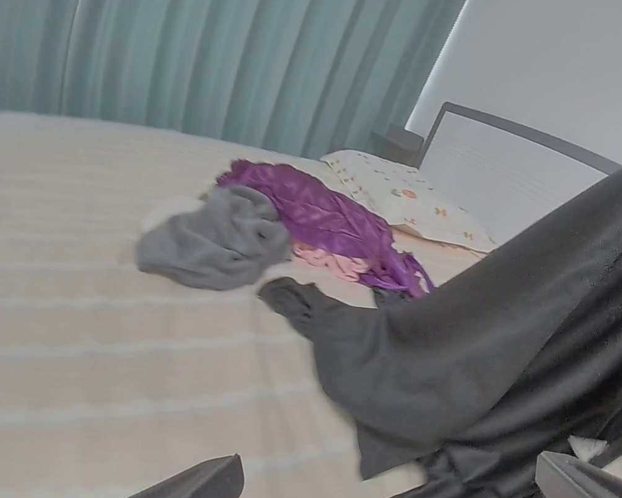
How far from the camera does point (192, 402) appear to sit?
28.4 cm

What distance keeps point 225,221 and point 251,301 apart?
114 mm

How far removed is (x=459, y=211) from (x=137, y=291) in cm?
89.6

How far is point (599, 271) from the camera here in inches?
6.38

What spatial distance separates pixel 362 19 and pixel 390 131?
60.3 centimetres

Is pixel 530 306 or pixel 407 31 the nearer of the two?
pixel 530 306

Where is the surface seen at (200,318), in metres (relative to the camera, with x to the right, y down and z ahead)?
(-0.137, 0.080, 0.388)

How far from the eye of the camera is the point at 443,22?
1447 mm

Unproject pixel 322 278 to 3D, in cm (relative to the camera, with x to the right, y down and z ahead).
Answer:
(1.9, 4.9, 55.3)

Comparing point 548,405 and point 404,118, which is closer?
point 548,405

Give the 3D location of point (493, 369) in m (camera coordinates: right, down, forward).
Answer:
(0.143, 0.094, 0.215)

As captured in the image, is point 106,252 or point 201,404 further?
point 106,252

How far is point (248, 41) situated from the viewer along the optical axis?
136.6 cm

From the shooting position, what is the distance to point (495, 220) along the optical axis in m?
0.973

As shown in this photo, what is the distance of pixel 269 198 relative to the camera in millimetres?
525

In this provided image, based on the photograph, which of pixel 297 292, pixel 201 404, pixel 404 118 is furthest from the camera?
pixel 404 118

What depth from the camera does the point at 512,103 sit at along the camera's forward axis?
1.015m

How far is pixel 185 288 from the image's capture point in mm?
428

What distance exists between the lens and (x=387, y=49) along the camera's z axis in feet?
4.959

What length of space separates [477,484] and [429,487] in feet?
0.144

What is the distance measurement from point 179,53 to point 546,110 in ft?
4.836

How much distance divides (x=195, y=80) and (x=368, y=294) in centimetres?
135.4

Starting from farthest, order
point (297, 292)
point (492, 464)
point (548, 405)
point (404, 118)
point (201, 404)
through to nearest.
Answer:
point (404, 118) > point (297, 292) > point (201, 404) > point (492, 464) > point (548, 405)
